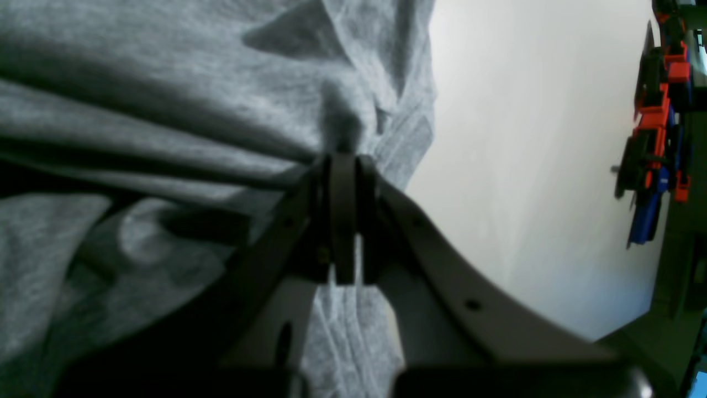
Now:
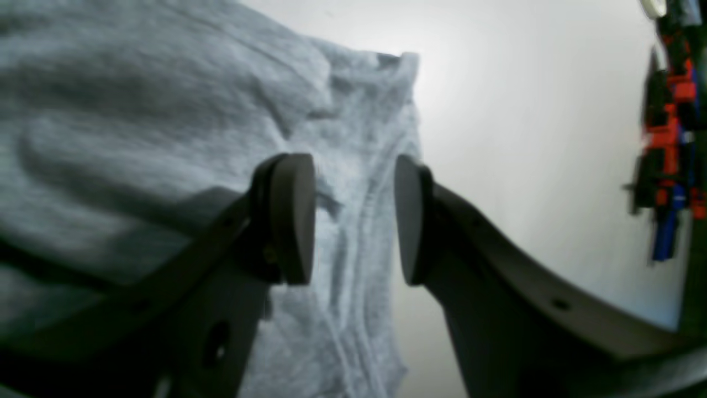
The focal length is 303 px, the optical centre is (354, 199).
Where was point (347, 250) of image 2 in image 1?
hidden
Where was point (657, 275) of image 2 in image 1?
[634, 257]
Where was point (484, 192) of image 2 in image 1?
[485, 170]
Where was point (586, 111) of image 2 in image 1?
[586, 88]
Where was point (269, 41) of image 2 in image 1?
out of view
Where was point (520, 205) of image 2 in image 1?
[519, 185]
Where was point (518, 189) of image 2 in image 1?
[518, 168]
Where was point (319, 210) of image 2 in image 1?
hidden
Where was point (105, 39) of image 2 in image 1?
out of view
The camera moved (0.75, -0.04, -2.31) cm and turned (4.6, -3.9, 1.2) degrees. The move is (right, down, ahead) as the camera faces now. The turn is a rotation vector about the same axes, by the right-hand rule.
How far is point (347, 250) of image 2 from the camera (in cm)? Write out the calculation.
Match in image 1: hidden, so can't triangulate
Estimated depth: about 16.9 cm
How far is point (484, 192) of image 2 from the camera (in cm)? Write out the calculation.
Match in image 1: (485, 170)
Lens distortion: small
Corrected for the turn = (485, 170) rotated by (-4.6, 3.9, -1.2) degrees = (509, 191)
Disparity in x = 509 - 484 = 25 px
Pixels from centre = 509 - 354 = 155 px
Depth = (focal length * move right - pixels from centre * move ahead) / disparity = (303 * 0.75 - 155 * (-2.31)) / 25 = (227.25 - (-358.05)) / 25 = 585.3 / 25 = 23.4 cm
